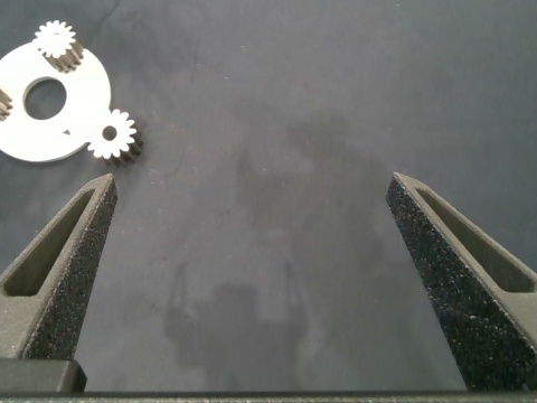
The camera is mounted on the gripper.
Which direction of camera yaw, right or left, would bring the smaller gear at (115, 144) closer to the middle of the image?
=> Left
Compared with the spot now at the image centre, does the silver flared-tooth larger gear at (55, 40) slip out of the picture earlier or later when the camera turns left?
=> Later
